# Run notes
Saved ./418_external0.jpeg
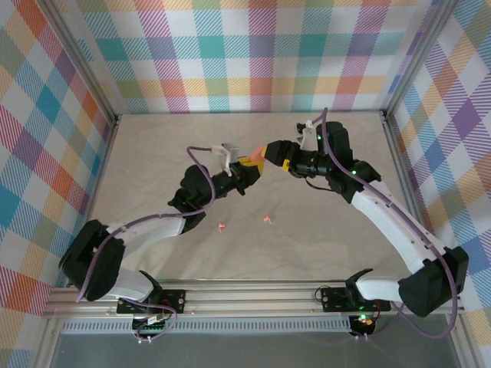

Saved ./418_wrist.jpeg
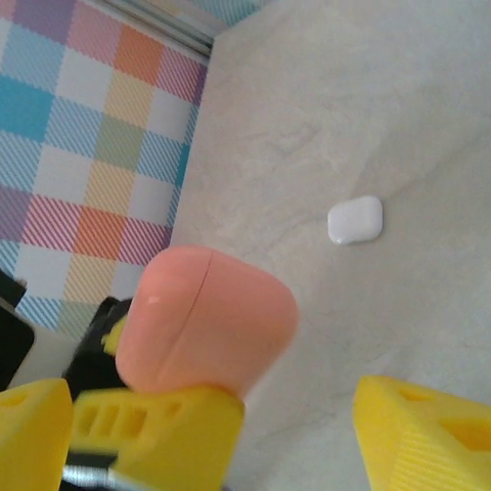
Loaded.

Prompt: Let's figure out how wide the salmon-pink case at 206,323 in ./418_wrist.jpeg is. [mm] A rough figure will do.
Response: About 41 millimetres.

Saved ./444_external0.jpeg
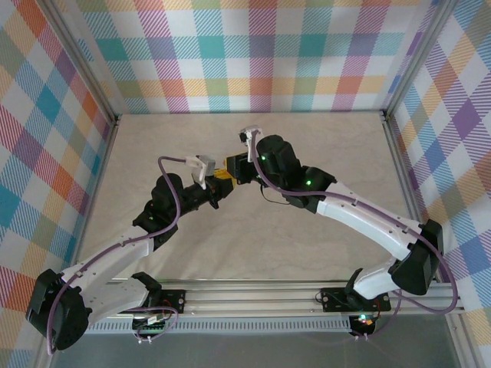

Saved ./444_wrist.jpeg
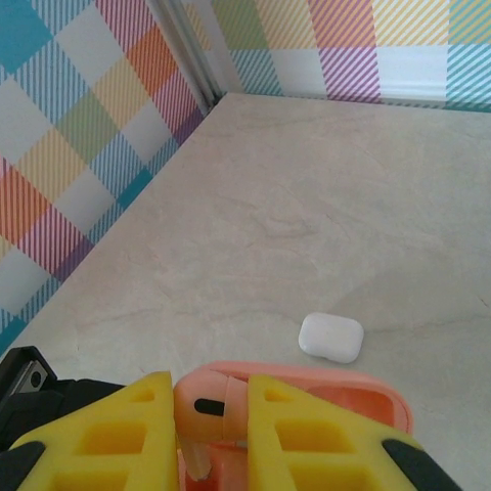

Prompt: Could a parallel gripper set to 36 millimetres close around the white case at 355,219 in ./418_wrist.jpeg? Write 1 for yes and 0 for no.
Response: 0

